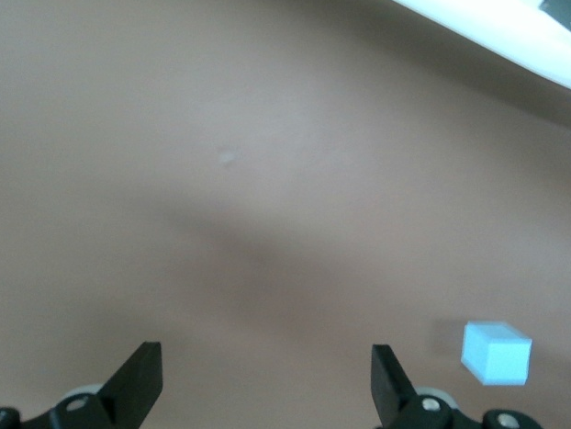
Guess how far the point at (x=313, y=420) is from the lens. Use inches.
Looks like 21.3 in.
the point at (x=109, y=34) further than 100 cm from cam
no
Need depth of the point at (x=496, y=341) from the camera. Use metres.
Maybe 0.497 m.
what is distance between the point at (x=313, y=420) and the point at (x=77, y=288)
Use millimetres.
Around 398 mm, point to point.
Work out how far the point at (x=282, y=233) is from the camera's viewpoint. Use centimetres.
About 50.4 cm.
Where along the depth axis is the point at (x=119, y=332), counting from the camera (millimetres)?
Approximately 509 mm.
